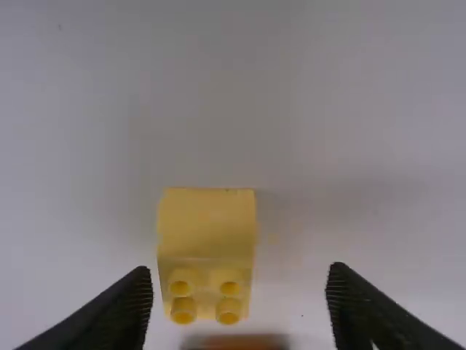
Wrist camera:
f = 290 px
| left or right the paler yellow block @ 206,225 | Left. |
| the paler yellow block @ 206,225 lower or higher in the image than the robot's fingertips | Higher. |
